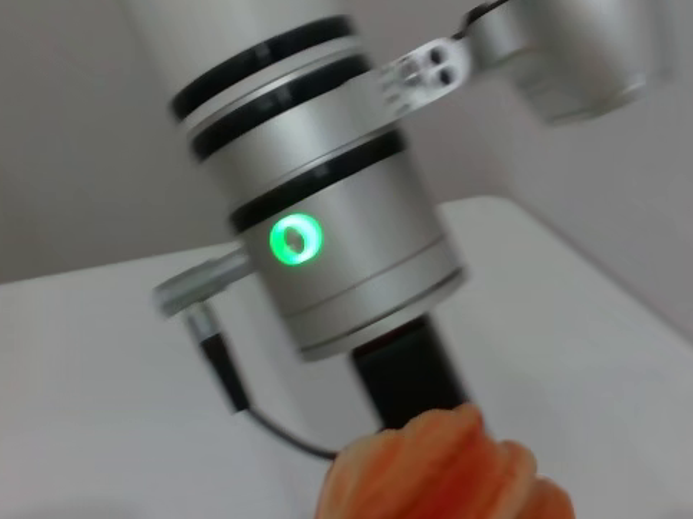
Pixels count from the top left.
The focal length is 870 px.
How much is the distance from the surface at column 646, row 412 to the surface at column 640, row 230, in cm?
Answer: about 12.7 centimetres
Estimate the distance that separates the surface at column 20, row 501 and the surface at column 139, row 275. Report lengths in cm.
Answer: about 23.3 centimetres
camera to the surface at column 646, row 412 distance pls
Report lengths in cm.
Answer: about 52.7 centimetres
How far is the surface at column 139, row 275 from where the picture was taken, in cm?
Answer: about 67.3 centimetres
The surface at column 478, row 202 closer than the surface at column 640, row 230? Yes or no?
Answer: no
